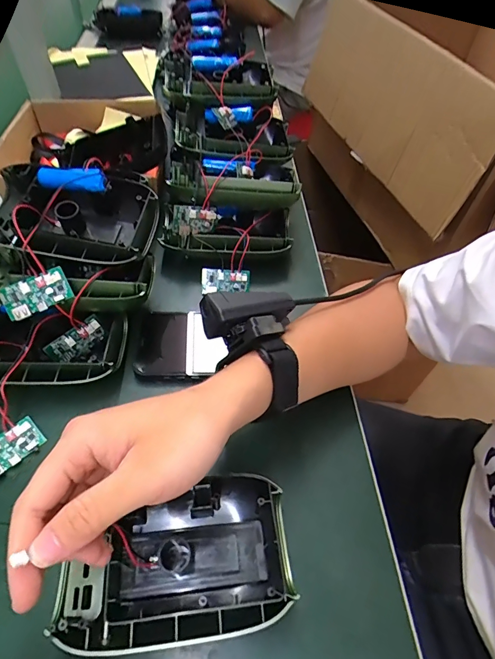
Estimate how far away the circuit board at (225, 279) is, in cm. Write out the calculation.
Opposite edges: (201, 281), (249, 281)
Actual size ≈ 5.7 cm
Size in pixels = 249 - 201 = 48 px
Focal length ≈ 390 px
Distance = focal length × actual size / size in pixels = 390 × 5.7 / 48 = 46.3 cm
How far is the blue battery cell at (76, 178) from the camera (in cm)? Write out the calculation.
Opposite edges: (36, 179), (107, 180)
Actual size ≈ 7.0 cm
Size in pixels = √((107 - 36)² + (180 - 179)²) = 71 px
Distance = focal length × actual size / size in pixels = 390 × 7.0 / 71 = 38.5 cm
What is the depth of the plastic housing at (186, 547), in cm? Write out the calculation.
Opposite edges: (44, 630), (297, 591)
Actual size ≈ 18.2 cm
Size in pixels = √((297 - 44)² + (630 - 591)²) = 256 px
Distance = focal length × actual size / size in pixels = 390 × 18.2 / 256 = 27.7 cm
